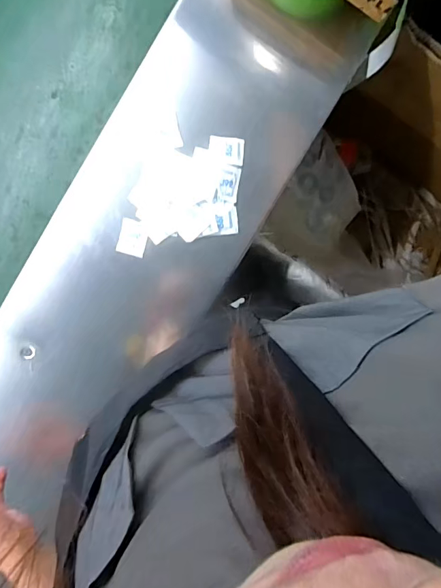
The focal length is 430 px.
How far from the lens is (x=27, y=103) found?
1.793ft

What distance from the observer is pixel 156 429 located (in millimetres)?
263

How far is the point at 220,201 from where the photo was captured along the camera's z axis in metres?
0.55

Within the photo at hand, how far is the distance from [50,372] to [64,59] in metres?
0.41

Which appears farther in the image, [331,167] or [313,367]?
[331,167]

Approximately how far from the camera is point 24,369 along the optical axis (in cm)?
56.6

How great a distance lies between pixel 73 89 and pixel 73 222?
0.17 meters

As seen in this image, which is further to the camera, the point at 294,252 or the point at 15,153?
the point at 294,252

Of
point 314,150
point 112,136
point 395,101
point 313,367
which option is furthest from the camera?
point 395,101

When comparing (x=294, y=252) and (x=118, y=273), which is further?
(x=294, y=252)

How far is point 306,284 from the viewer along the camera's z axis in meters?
0.73

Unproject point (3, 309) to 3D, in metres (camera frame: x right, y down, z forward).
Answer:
(-0.283, 0.020, 0.554)

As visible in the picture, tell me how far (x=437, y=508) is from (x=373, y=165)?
4.082ft

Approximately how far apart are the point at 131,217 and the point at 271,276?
0.29 m

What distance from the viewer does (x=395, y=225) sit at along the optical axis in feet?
4.34

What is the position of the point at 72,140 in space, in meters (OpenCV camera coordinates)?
(-0.195, -0.202, 0.561)

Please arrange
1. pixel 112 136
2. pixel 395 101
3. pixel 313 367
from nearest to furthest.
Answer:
pixel 313 367 → pixel 112 136 → pixel 395 101

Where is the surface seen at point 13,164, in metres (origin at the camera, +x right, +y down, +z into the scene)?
(-0.271, -0.169, 0.557)

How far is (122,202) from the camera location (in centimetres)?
55.1

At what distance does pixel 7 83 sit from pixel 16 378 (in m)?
0.38

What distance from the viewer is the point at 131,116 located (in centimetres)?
53.6

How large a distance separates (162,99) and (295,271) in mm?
348

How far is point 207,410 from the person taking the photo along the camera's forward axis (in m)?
0.25
